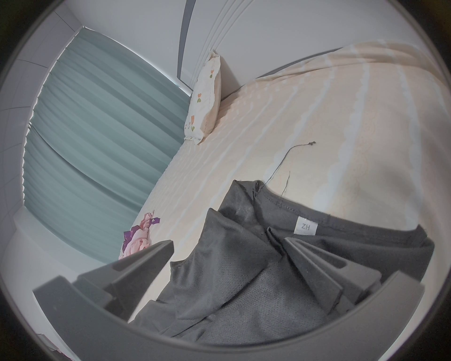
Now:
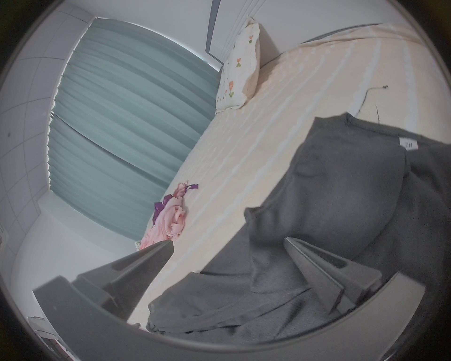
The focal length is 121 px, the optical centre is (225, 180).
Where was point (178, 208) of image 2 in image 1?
[143, 240]
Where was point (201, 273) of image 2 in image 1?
[157, 301]
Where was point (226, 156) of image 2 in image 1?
[180, 196]
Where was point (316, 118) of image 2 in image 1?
[234, 181]
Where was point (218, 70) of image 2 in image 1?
[189, 95]
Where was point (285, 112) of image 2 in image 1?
[223, 163]
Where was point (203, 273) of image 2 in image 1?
[158, 301]
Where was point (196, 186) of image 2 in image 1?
[158, 220]
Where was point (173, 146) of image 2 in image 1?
[145, 169]
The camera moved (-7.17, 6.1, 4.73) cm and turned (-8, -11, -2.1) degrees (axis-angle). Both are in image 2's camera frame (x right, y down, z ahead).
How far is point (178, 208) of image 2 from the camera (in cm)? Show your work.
In image 1: (143, 240)
Lens distortion: too large to triangulate
Estimated depth ≈ 39.0 cm
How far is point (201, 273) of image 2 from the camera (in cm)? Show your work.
In image 1: (157, 301)
Lens distortion: too large to triangulate
Estimated depth ≈ 16.8 cm
